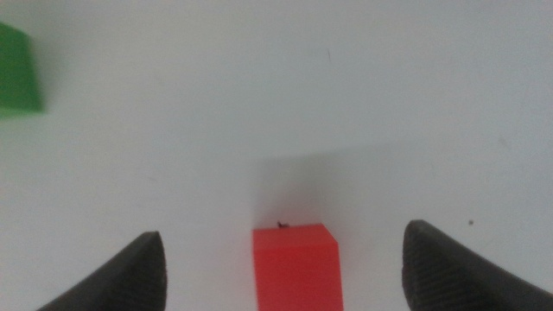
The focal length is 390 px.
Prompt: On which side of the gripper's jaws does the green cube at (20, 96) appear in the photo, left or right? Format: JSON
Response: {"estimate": "left"}

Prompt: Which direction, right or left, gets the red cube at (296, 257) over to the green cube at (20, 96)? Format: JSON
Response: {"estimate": "left"}

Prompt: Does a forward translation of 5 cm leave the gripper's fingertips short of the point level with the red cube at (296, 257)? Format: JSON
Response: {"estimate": true}

